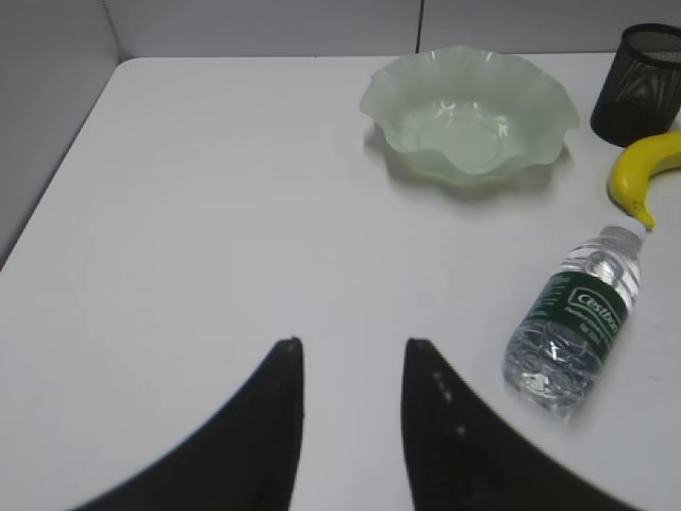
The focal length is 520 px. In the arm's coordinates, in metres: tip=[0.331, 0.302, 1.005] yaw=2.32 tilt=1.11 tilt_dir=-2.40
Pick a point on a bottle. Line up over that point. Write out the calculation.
Bottle: at (580, 319)
Where the gripper would land: below the picture
Gap right in the picture ~ 0.161 m
Gap up in the picture ~ 0.140 m
Picture right, in the arm's axes = (cos(yaw), sin(yaw)) = (cos(2.32), sin(2.32)) = (-0.681, 0.732)
Picture up, in the arm's axes = (-sin(yaw), cos(yaw)) = (-0.732, -0.681)
Move = gap right * picture right + gap up * picture up = 0.161 * (-0.681, 0.732) + 0.140 * (-0.732, -0.681) = (-0.212, 0.023) m
Target = tip + move = (0.331, 0.302) + (-0.212, 0.023) = (0.119, 0.325) m
Distance to move = sqrt((-0.212)**2 + 0.023**2) = 0.213 m
Lined up before moving (within 0.02 m)? 0.213 >= 0.02, so no
